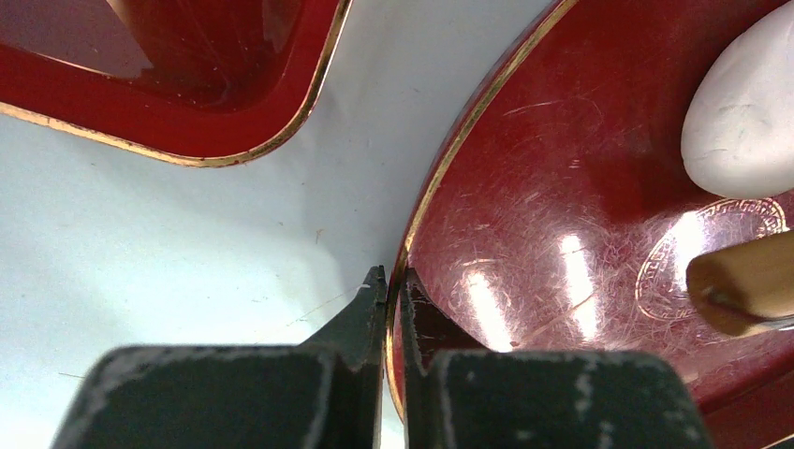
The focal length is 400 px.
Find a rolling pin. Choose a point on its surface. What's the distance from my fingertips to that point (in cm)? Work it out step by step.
Where the fingertips would meet: pixel (395, 276), depth ≈ 14.9 cm
Rolling pin: pixel (740, 276), depth ≈ 13.1 cm
Ahead = object depth - fingertip depth = 13.1 - 14.9 = -1.8 cm
Right of the fingertips ≈ 11.4 cm
Down from the fingertips ≈ -0.2 cm
Total distance = √(ahead² + right² + down²) = √((-1.8)² + 11.4² + (-0.2)²) = 11.5 cm
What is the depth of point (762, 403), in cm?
24.4
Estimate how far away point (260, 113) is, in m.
0.11
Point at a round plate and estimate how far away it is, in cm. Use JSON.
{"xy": [566, 220], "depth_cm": 15.5}
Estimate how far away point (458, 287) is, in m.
0.16
